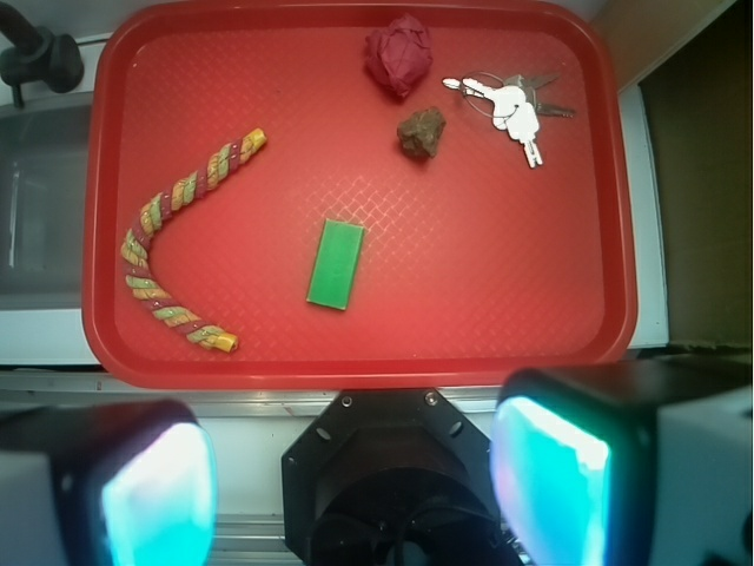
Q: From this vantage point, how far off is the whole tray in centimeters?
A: 28.7
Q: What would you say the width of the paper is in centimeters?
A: 5.2
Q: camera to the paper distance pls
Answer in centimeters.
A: 26.9
